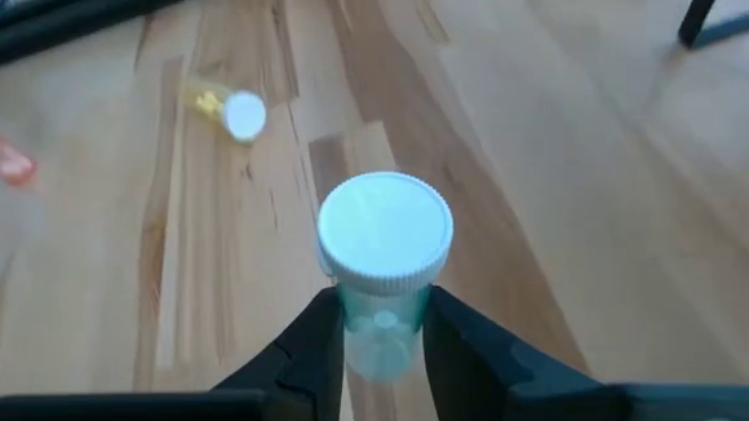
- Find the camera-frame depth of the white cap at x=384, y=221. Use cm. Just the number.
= 8.0
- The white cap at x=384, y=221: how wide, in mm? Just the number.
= 25
